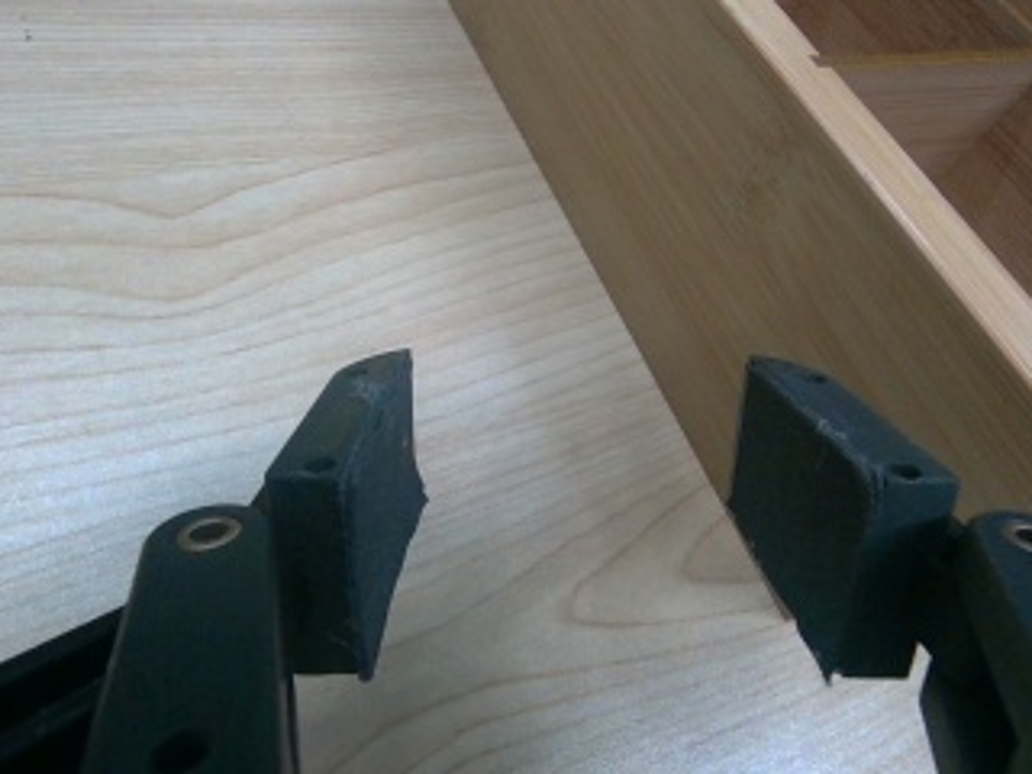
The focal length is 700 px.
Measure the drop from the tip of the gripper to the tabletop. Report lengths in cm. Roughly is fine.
4 cm
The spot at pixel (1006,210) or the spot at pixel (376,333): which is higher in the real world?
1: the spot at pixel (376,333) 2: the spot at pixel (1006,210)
2
